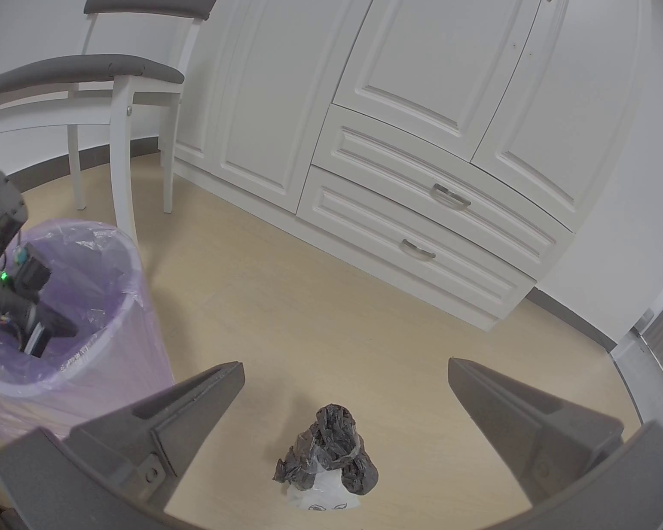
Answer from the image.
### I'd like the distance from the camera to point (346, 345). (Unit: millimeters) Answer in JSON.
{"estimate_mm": 496}

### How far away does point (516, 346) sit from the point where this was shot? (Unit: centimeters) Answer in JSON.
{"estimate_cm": 68}

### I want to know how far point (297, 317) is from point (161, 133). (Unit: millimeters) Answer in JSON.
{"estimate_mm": 1027}

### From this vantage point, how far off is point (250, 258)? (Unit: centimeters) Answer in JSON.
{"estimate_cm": 62}

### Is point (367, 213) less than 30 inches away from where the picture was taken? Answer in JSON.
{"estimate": true}

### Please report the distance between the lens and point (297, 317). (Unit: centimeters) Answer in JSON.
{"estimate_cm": 52}

